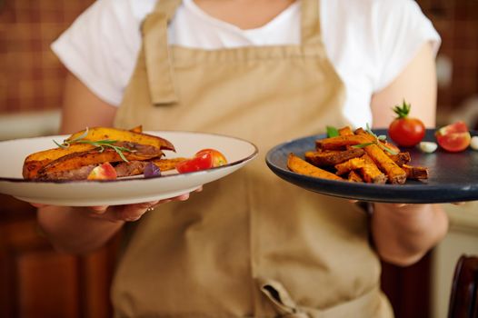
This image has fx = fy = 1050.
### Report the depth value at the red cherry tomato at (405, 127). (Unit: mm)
996 mm

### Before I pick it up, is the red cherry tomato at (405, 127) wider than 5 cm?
nope

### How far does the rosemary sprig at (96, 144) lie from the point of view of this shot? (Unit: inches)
35.8 in

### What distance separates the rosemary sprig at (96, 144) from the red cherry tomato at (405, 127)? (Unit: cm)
29.4 cm

